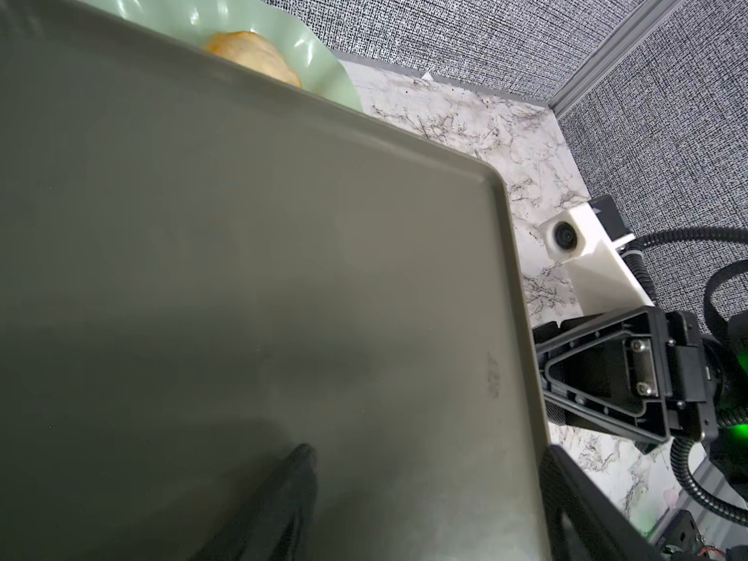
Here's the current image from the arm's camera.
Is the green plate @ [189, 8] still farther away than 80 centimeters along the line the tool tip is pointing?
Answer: no
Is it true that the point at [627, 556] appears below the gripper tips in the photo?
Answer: yes
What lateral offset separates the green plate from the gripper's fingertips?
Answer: 21.4 centimeters left
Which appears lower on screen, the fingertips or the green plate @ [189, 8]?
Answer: the fingertips
